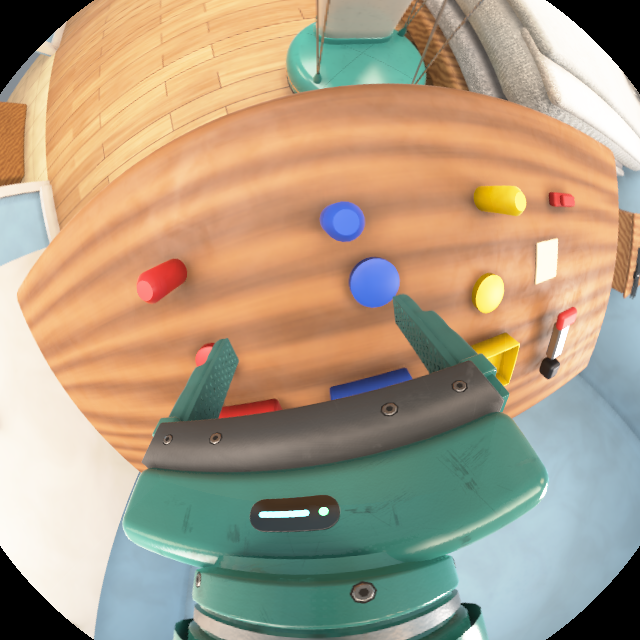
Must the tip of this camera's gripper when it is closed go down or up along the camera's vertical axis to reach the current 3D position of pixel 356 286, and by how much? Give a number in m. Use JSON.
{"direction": "up", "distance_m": 0.035}

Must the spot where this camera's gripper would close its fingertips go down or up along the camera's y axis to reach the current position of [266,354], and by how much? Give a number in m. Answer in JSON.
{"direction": "down", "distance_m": 0.028}

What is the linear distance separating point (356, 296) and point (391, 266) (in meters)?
0.039

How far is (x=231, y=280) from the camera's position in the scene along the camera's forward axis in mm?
194

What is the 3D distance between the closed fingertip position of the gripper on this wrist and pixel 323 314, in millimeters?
63

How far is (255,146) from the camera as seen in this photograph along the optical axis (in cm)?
14.6

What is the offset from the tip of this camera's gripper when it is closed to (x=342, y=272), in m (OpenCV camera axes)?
(0.025, -0.047, 0.045)

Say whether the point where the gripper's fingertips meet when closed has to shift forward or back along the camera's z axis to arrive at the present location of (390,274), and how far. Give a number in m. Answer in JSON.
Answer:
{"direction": "forward", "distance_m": 0.038}

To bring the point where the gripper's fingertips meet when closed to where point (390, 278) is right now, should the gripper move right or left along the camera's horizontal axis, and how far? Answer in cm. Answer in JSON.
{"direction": "right", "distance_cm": 6.6}

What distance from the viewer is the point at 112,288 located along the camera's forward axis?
7.26 inches

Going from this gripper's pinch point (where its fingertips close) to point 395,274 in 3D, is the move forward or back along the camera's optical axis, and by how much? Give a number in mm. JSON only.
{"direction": "forward", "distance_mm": 39}

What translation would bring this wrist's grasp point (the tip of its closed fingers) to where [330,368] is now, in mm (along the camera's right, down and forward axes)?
(17, 44, 89)

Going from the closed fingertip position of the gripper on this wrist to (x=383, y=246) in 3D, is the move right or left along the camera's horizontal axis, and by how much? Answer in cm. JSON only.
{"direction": "right", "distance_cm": 6.0}

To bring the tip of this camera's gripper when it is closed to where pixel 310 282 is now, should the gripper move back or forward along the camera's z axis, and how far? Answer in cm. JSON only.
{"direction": "forward", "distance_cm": 4.7}

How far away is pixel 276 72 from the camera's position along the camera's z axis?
586 mm

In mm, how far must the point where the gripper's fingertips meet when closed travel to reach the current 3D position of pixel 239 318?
90

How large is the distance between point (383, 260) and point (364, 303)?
0.041 meters

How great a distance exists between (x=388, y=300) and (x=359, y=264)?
42 millimetres

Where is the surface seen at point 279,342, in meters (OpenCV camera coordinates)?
(-0.039, 0.022, 0.224)

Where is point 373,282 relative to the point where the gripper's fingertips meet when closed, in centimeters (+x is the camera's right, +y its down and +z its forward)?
(5.1, -3.8, 4.0)
